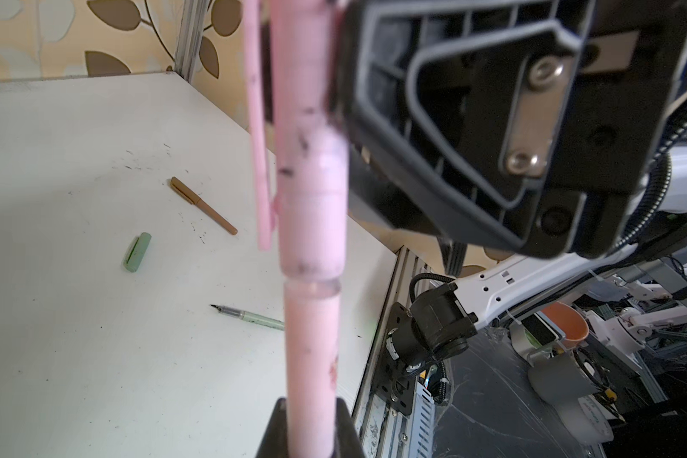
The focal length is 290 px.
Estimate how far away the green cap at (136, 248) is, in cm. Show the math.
True size ≈ 5.5 cm
Opposite edges: (127, 270), (145, 232)
Size in the image = √((145 − 127)² + (270 − 232)²) = 42 px
Distance from the camera = focal length × true size / size in the image = 290 × 5.5 / 42 = 38.0 cm
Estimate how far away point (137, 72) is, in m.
0.66
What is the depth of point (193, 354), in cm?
34.0
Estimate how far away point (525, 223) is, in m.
0.08
